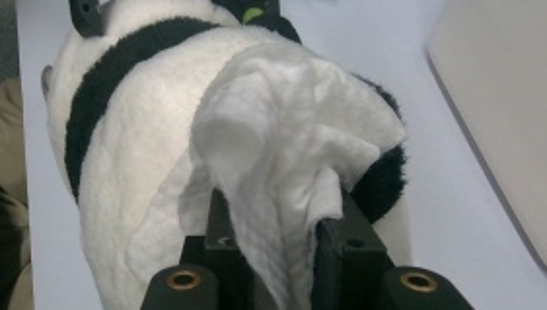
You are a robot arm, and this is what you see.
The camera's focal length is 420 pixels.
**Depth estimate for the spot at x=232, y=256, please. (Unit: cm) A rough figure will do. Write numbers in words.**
seven centimetres

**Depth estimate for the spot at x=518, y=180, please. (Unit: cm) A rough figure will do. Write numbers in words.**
thirty centimetres

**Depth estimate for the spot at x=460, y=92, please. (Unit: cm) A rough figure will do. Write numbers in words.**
thirty-five centimetres

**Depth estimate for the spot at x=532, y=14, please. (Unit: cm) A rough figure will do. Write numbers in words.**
twenty-eight centimetres

